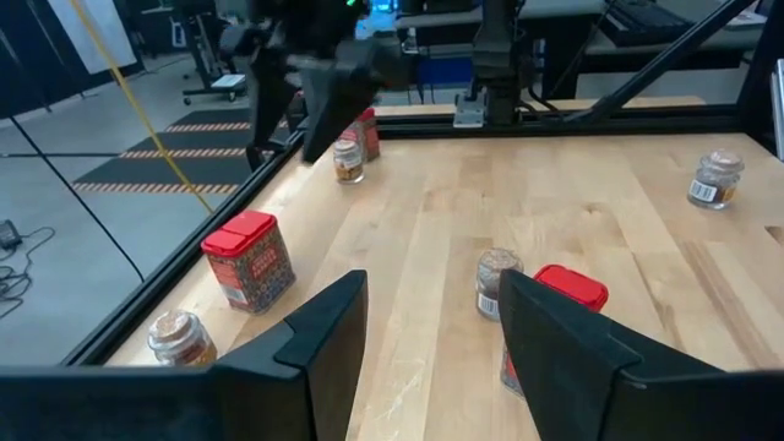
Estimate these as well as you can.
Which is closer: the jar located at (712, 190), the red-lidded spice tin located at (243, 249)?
red-lidded spice tin

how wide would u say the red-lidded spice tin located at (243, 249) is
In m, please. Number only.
0.068

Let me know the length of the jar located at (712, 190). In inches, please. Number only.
2.5

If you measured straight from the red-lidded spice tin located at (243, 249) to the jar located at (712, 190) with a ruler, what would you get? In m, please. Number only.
0.507

